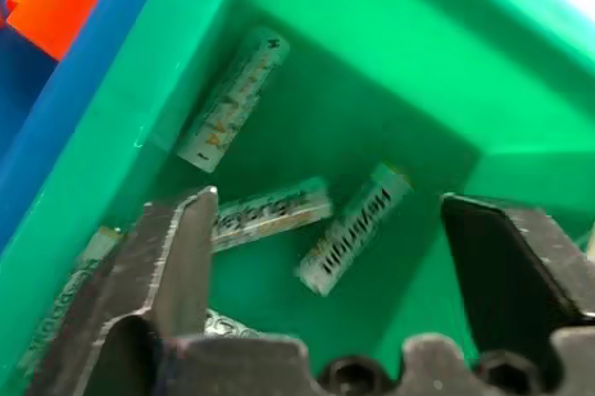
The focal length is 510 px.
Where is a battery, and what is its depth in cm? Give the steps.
Position in the image: (264, 50)
Edges: (193, 163), (274, 32)
Span in pixels = √((274 − 193)² + (163 − 32)²) = 154 px
True span ≈ 5.2 cm
Distance from the camera = focal length × true span / span in pixels = 510 × 5.2 / 154 = 17.2 cm
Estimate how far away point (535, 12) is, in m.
0.099
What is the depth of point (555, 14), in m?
0.100
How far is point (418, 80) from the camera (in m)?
0.165
